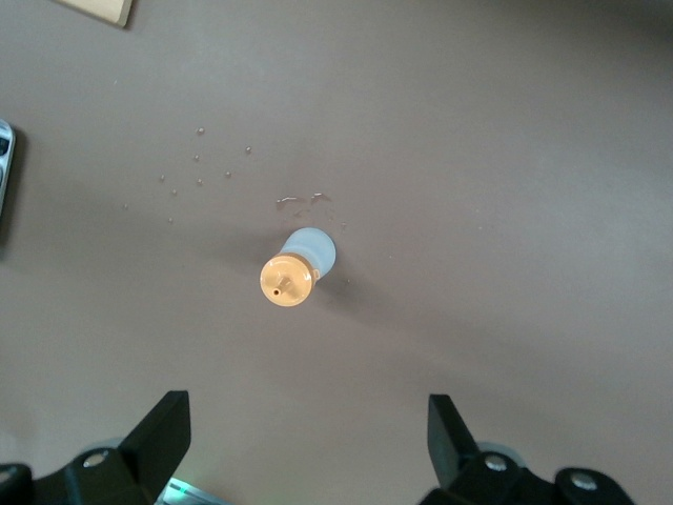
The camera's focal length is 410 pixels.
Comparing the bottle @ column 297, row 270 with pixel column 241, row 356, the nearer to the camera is the bottle @ column 297, row 270.
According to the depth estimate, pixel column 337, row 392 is 60 cm from the camera.
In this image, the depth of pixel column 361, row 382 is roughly 59 cm.
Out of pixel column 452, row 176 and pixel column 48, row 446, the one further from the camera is pixel column 48, row 446.
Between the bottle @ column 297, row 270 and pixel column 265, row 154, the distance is 21 cm.
